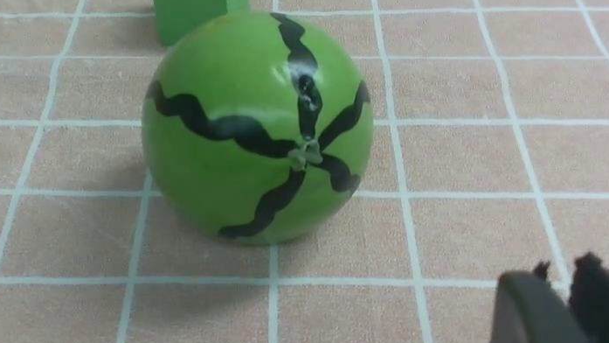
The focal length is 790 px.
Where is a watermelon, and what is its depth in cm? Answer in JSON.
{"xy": [255, 113], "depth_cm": 22.7}
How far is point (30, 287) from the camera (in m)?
0.267
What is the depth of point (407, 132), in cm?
31.5
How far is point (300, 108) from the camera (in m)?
0.229
